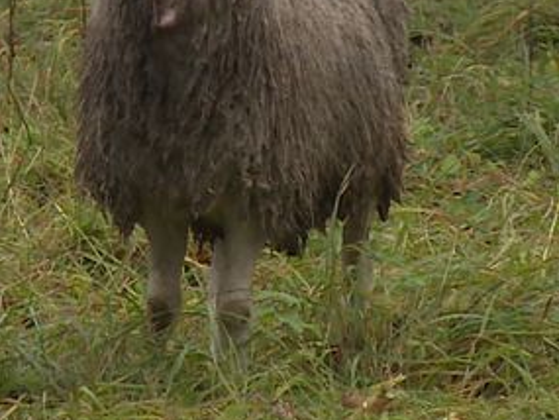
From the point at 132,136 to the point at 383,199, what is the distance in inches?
59.9

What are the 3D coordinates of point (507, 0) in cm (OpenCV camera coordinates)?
(81, -74, 1570)

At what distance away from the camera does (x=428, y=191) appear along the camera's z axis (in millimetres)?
13480

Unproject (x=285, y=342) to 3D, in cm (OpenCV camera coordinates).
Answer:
(1, 33, 1090)

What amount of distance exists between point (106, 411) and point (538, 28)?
19.6ft

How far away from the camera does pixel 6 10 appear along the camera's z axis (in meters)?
15.8

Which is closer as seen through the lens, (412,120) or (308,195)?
(308,195)

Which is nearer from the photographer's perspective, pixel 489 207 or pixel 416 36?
pixel 489 207

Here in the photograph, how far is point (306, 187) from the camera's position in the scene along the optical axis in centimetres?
1099

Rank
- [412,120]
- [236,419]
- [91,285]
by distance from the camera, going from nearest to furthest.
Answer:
[236,419] → [91,285] → [412,120]

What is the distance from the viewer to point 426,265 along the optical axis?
38.9 ft

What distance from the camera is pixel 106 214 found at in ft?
36.9

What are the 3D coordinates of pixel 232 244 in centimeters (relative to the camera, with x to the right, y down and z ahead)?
(-12, 8, 1092)

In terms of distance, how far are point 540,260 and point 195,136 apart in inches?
48.4

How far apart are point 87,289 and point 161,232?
91 centimetres

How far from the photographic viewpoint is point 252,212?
1083 cm

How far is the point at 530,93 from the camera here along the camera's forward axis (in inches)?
563

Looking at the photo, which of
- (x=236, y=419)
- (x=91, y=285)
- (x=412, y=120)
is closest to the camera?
(x=236, y=419)

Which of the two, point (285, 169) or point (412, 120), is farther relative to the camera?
point (412, 120)

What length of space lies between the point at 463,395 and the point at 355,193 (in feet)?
5.00

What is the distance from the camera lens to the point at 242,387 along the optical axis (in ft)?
32.9

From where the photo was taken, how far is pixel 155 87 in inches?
420

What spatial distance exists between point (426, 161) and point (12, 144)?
1372 millimetres
